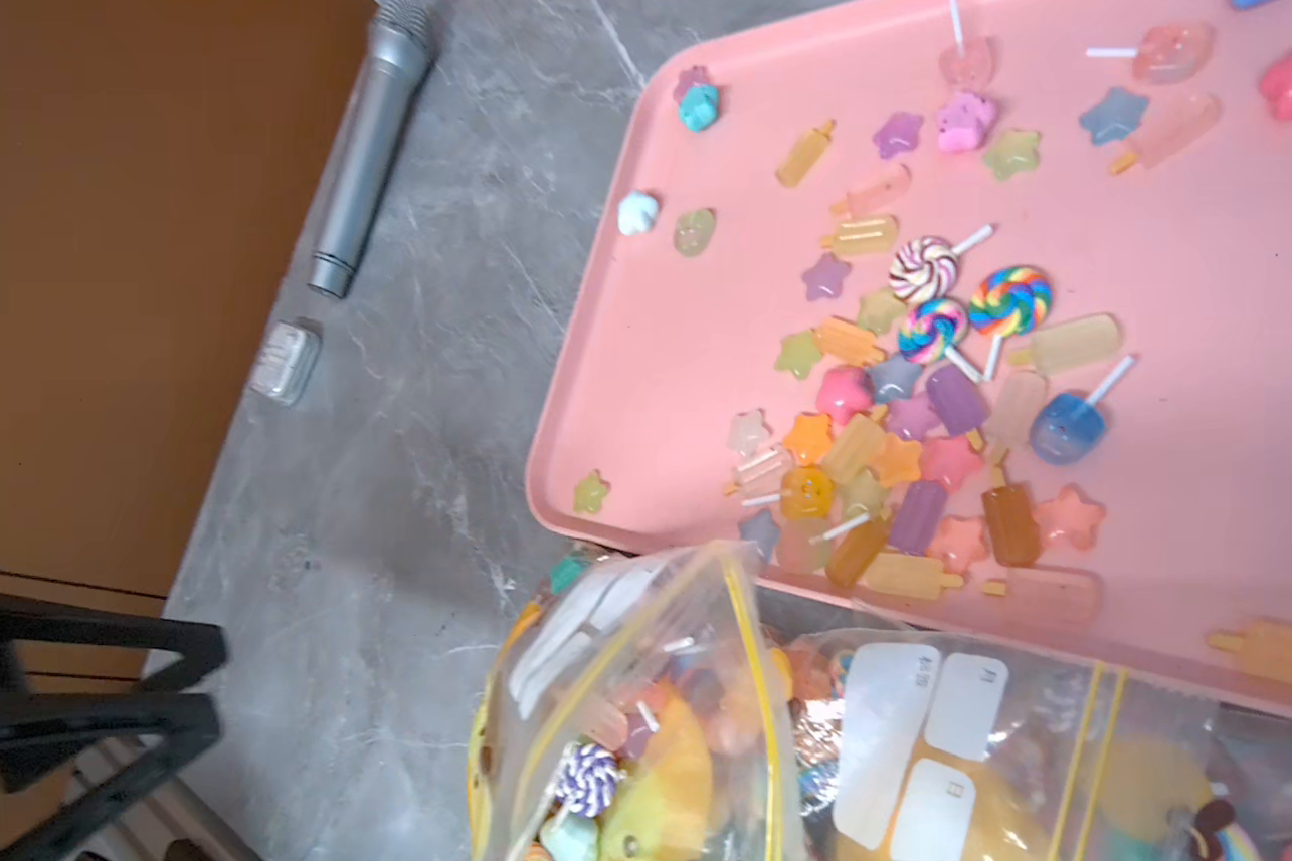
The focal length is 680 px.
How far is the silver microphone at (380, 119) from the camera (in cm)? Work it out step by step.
Real size ≈ 22.9 cm
Edge pixels: (335, 297), (411, 1)
Apparent size = √((411 − 335)² + (297 − 1)²) = 306 px
Depth = focal length × real size / apparent size = 680 × 22.9 / 306 = 50.9 cm
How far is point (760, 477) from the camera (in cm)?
30.2
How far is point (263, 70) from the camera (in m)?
0.619
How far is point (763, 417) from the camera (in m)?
0.309
